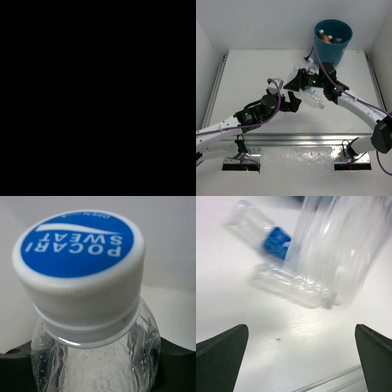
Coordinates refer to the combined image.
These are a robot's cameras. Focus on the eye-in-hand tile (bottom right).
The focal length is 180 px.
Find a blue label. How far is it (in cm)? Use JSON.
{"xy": [275, 242], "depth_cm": 41.1}
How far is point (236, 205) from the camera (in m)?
0.462
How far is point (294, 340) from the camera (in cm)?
42.1
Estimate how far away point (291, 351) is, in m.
0.410
